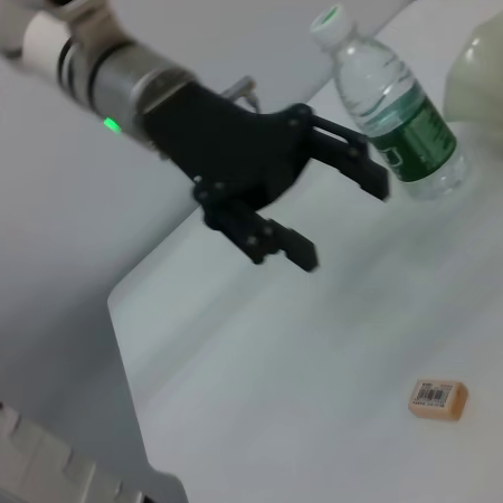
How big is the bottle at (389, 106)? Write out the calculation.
Actual size: about 17.8 cm
Opposite edges: (325, 12), (446, 189)
Apparent size = sqrt((446 - 325)^2 + (189 - 12)^2) = 214 px
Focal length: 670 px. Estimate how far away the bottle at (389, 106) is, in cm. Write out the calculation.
Distance from the camera = focal length * actual size / apparent size = 670 * 17.8 / 214 = 55.7 cm
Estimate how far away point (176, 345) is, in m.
0.71
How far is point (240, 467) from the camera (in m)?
0.51
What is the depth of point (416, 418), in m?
0.44
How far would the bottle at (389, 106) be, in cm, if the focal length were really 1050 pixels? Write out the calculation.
Distance from the camera = focal length * actual size / apparent size = 1050 * 17.8 / 214 = 87.3 cm
